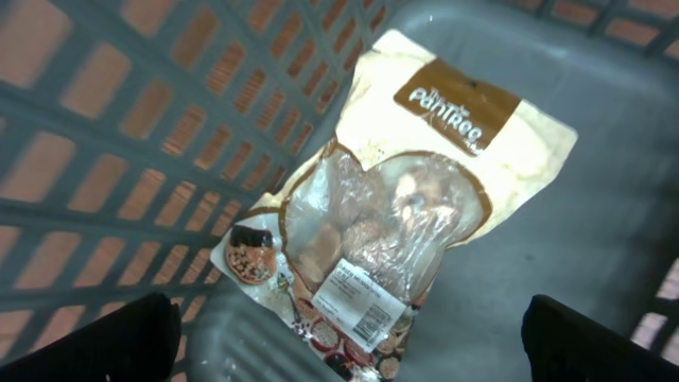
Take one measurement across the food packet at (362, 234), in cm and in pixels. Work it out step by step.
True span: about 21.5 cm
Edge pixels: (290, 326), (485, 82)
Span in pixels = sqrt((485 - 290)^2 + (326 - 82)^2) = 312 px
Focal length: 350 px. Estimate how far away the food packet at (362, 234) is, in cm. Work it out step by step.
Depth = focal length * true span / span in pixels = 350 * 21.5 / 312 = 24.1 cm
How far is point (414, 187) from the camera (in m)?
0.223
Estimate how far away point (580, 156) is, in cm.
23.0
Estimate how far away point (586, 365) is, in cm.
7.1
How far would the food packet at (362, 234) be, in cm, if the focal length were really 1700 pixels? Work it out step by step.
Depth = focal length * true span / span in pixels = 1700 * 21.5 / 312 = 117.1 cm
